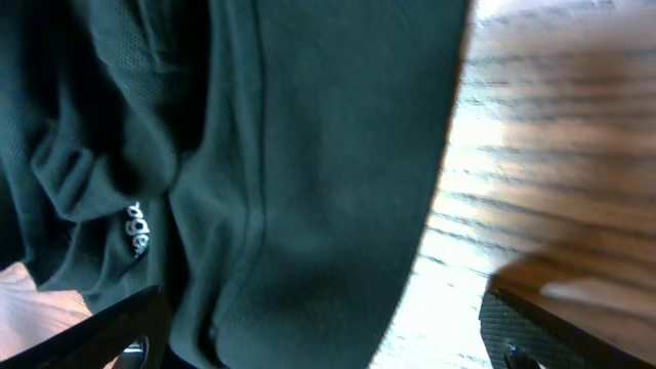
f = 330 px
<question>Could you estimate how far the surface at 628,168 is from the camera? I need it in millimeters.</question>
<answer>73 mm</answer>
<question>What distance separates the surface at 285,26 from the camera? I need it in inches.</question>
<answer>3.5 in</answer>
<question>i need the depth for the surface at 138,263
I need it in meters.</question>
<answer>0.146 m</answer>
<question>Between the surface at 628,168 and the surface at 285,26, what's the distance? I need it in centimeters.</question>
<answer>8.9 cm</answer>
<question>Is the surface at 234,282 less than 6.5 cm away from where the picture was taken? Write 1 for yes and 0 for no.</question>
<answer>0</answer>
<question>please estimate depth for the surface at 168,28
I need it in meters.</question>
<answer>0.090 m</answer>
